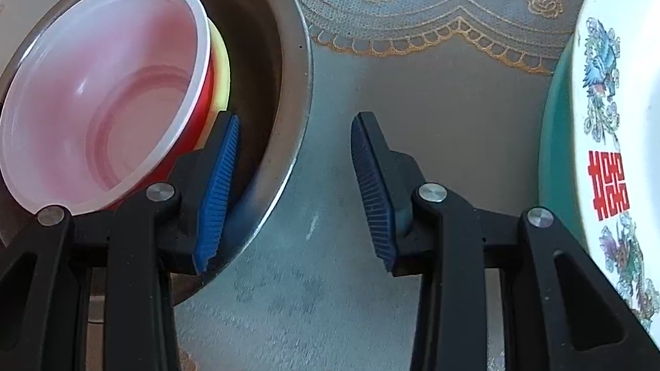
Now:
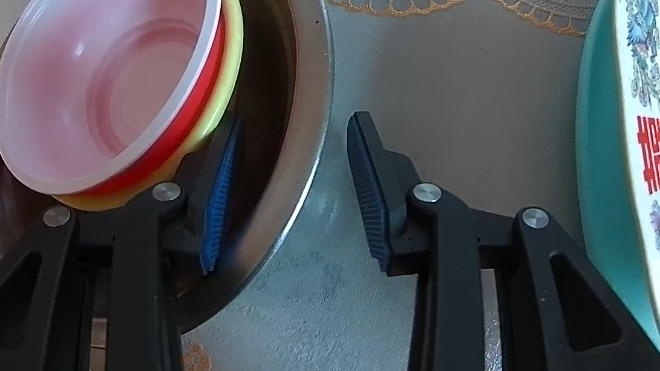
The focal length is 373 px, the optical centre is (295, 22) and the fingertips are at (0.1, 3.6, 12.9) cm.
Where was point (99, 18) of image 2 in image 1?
[100, 61]
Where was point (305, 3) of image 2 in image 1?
[292, 30]
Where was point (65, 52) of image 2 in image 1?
[68, 90]
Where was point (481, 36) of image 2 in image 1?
[454, 76]
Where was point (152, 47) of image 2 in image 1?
[147, 92]
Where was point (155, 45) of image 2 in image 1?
[151, 90]
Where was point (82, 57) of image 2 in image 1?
[84, 96]
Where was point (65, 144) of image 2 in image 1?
[66, 172]
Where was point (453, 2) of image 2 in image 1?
[430, 44]
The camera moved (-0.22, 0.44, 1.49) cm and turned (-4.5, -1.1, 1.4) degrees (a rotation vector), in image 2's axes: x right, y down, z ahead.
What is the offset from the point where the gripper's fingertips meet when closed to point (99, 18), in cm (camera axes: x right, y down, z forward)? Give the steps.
Match in image 1: (100, 61)
Lens distortion: too large to triangulate
Estimated depth ≈ 16.2 cm
Right of the camera ≈ -9.5 cm
Down from the camera ≈ -0.2 cm
Offset = (right, down, depth) - fingertips = (-9.5, -0.2, 16.2) - (0.1, 3.6, 12.9) = (-9.6, -3.8, 3.3) cm
Between the fingers? no
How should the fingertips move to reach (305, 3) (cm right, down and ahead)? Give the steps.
Match in image 1: (292, 30)
Lens distortion: small
With the camera's turn undone = (292, 30) rotated by (4.5, 1.1, -1.4) degrees = (299, 1)
Disparity in x = 299 - 305 = -6 px, too small to triangulate
Estimated depth ≈ 11.6 cm
Right of the camera = (x - centre x) · depth / focal length = (305 - 295) · 11.6 / 373 = 0.3 cm
Down from the camera = (y - centre y) · depth / focal length = (3 - 22) · 11.6 / 373 = -0.6 cm
Offset = (right, down, depth) - fingertips = (0.3, -0.6, 11.6) - (0.1, 3.6, 12.9) = (0.2, -4.2, -1.3) cm
Between the fingers? no
